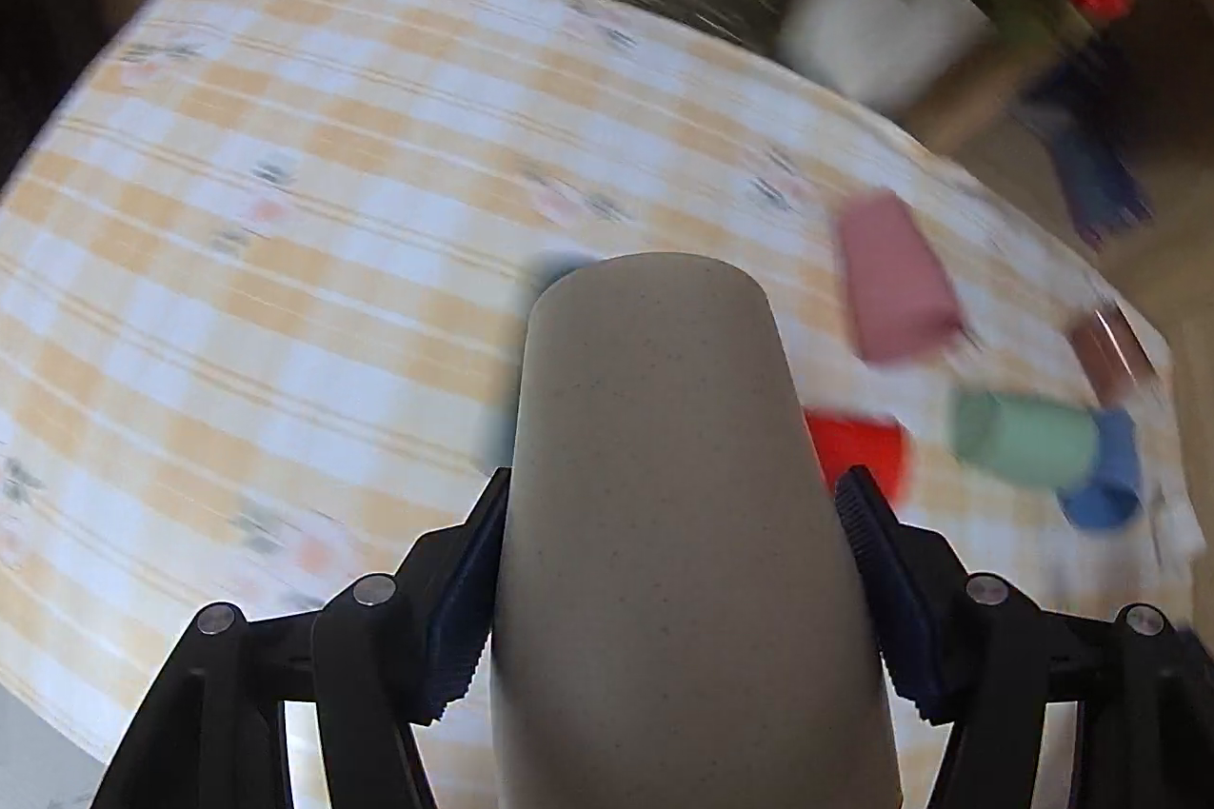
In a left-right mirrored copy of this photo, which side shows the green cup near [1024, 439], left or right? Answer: Left.
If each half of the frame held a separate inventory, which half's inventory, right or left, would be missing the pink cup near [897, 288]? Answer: Left.
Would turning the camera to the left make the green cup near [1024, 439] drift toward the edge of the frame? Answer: Yes.
